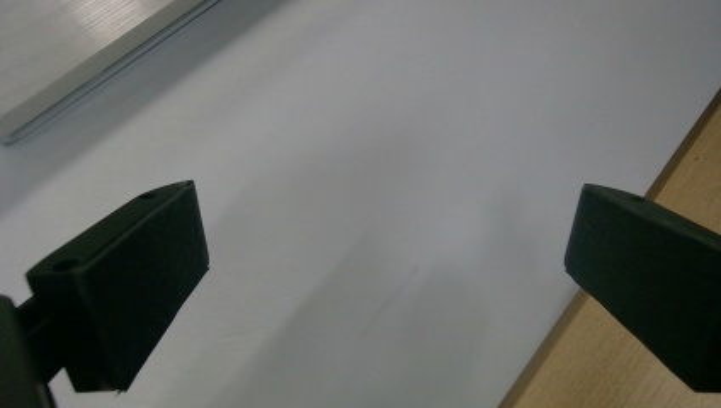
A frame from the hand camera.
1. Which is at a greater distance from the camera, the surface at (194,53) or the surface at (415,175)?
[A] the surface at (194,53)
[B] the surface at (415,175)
A
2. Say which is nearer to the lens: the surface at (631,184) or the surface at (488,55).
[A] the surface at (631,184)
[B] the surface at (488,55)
A
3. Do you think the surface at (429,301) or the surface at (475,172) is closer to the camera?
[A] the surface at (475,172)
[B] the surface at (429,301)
B
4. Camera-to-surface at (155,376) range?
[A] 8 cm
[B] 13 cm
B
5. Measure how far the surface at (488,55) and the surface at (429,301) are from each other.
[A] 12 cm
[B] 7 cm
A
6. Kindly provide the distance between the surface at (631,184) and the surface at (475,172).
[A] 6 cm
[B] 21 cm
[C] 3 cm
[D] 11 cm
A
